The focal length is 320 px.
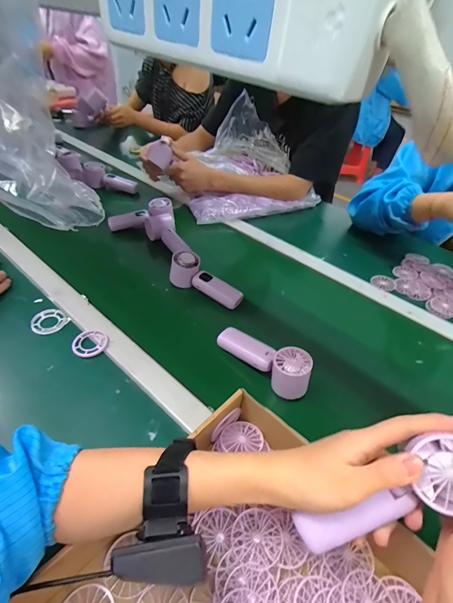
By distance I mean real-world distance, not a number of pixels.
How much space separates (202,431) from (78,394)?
20.3cm

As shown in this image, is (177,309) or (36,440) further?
(177,309)

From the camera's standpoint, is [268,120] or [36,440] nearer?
[36,440]

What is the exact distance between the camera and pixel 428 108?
0.418 ft

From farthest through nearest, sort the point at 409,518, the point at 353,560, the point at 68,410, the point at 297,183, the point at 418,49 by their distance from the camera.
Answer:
the point at 297,183
the point at 68,410
the point at 353,560
the point at 409,518
the point at 418,49

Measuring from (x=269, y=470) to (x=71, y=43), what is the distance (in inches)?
80.60

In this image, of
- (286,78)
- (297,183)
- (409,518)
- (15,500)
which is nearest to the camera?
(286,78)

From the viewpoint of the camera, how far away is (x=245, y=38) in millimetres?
144

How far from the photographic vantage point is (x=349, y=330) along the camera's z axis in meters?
1.187

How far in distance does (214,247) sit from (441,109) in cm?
93.7

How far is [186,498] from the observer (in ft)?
0.836

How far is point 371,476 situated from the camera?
0.784 ft

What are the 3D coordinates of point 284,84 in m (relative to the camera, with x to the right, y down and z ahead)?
(0.026, -0.096, 0.143)

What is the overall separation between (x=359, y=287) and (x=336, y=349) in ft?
1.907

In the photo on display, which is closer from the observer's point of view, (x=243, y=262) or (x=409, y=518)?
(x=409, y=518)

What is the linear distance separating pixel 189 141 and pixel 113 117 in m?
0.295

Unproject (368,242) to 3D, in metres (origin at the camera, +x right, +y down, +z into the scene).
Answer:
(0.393, -0.164, 0.887)

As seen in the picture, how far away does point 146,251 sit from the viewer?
807 mm

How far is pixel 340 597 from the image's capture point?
29.3 cm

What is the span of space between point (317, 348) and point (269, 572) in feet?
3.218

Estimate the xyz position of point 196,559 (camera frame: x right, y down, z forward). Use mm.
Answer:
(-23, 194, 240)

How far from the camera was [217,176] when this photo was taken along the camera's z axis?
885 mm

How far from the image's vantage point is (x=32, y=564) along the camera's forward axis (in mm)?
223
